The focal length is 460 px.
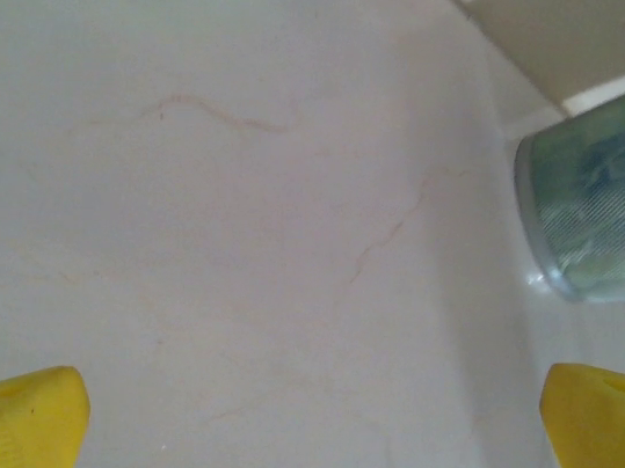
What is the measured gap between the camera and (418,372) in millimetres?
326

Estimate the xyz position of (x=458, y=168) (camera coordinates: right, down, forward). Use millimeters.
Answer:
(138, -62, 430)

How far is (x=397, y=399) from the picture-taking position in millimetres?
306

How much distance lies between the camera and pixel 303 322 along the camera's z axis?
0.268 m

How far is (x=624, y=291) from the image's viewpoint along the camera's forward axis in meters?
0.473

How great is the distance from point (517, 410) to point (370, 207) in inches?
9.08

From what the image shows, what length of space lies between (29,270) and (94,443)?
0.245 feet

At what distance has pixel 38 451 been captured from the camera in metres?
0.080

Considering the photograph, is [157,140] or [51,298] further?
[157,140]

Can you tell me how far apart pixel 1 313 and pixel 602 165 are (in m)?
0.493

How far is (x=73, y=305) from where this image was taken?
190mm

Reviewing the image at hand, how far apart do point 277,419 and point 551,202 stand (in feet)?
1.224

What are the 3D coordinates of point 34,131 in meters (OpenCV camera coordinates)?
(-0.121, -0.045, 0.193)

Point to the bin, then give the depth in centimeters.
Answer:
(600,220), 44.0 centimeters

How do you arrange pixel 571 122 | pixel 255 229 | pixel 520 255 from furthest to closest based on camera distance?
pixel 571 122
pixel 520 255
pixel 255 229

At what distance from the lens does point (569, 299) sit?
523 mm

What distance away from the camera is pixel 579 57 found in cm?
61.7

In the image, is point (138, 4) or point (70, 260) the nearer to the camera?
point (70, 260)
